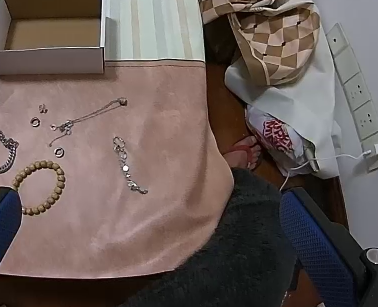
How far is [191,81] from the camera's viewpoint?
1.576 feet

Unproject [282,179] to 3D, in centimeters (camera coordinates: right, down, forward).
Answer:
(29.7, 8.9, 94.7)

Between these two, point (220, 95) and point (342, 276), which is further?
point (220, 95)

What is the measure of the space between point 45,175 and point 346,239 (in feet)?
1.283

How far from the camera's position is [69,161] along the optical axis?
0.403 meters

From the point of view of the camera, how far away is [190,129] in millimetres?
457

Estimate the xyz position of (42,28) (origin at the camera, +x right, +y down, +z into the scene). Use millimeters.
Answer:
(-246, -206, 444)

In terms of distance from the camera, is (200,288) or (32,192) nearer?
(200,288)

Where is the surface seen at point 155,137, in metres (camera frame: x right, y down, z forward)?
(-0.048, -0.022, 0.442)

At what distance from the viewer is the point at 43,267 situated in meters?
0.357

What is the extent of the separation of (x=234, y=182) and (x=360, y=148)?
1.728ft

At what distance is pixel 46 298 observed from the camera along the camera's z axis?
2.362 feet

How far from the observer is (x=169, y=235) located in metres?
0.406

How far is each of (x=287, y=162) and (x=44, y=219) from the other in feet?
2.259

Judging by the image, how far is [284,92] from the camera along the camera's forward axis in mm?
847

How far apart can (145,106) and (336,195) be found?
0.757 meters

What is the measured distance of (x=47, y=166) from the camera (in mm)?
391

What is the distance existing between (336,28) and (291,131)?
1.205ft

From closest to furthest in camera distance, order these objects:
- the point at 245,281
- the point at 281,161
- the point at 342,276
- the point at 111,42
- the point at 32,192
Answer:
the point at 342,276 → the point at 245,281 → the point at 32,192 → the point at 111,42 → the point at 281,161

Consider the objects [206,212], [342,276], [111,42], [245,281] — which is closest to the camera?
[342,276]

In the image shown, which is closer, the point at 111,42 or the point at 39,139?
the point at 39,139

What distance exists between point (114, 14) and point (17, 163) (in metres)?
0.300

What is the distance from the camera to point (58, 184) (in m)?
0.388
